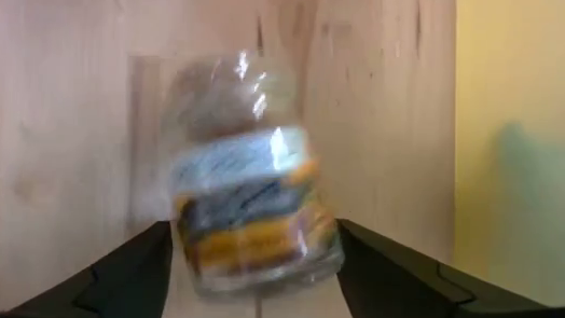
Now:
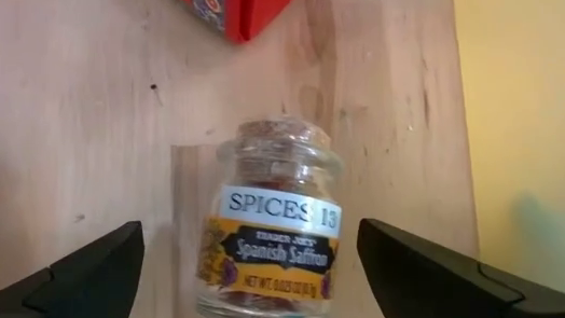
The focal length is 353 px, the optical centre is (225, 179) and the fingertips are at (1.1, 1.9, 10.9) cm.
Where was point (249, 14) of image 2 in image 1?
out of view
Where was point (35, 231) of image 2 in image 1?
out of view
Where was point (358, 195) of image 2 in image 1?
[335, 120]
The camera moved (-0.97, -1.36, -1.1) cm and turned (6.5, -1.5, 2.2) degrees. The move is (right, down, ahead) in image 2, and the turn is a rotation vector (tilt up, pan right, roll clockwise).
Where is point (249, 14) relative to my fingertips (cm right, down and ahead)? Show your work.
Match in image 1: out of view, so can't triangulate
Depth ~ 11.7 cm
Right of the camera = (x - centre x) * depth / focal length = (249 - 225) * 11.7 / 353 = 0.8 cm
Down from the camera = (y - centre y) * depth / focal length = (14 - 179) * 11.7 / 353 = -5.5 cm
Offset = (right, down, depth) - fingertips = (0.8, -5.5, 11.7) - (1.1, 1.9, 10.9) = (-0.3, -7.4, 0.8) cm
Between the fingers? no
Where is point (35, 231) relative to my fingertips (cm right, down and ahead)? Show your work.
Match in image 1: out of view, so can't triangulate
Depth ~ 13.0 cm
Right of the camera = (x - centre x) * depth / focal length = (35 - 225) * 13.0 / 353 = -7.0 cm
Down from the camera = (y - centre y) * depth / focal length = (231 - 179) * 13.0 / 353 = 1.9 cm
Offset = (right, down, depth) - fingertips = (-7.0, 1.9, 13.0) - (1.1, 1.9, 10.9) = (-8.1, 0.0, 2.1) cm
Between the fingers? no
